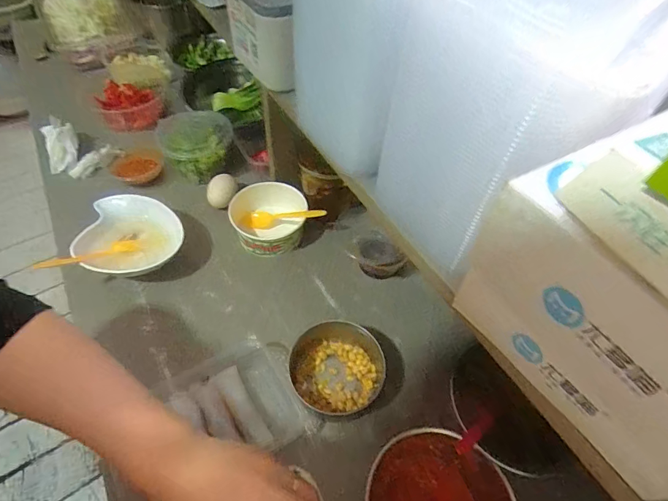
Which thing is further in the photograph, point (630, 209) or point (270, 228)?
point (270, 228)

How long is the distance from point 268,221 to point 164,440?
32.3cm

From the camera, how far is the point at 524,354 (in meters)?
0.228

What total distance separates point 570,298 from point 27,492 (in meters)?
1.477

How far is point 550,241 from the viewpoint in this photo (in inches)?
6.64

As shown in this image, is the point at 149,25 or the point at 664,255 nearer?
the point at 664,255

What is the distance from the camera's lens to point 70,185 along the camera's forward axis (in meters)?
0.592

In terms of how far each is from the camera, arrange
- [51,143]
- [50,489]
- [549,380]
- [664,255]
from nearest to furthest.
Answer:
1. [664,255]
2. [549,380]
3. [51,143]
4. [50,489]

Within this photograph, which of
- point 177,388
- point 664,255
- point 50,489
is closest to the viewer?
point 664,255

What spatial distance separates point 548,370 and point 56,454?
4.661 feet

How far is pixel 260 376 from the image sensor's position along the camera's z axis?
1.394 ft

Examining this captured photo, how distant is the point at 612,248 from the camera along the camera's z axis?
0.479 feet

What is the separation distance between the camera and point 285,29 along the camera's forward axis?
391mm

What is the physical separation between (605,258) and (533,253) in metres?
0.030

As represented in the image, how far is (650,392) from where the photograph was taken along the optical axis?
149 mm

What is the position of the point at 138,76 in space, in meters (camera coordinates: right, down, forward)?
(-0.386, -0.342, 0.775)

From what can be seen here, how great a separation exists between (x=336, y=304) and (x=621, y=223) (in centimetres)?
38.5

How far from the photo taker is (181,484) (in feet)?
0.893

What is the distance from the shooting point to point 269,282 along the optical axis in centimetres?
51.9

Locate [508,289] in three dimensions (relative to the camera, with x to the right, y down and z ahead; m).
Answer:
(0.091, 0.020, 0.206)

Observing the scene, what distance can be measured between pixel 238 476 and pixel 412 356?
255 millimetres

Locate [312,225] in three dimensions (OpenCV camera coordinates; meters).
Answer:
(-0.030, -0.034, 0.546)

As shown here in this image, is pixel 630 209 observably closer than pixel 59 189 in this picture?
Yes
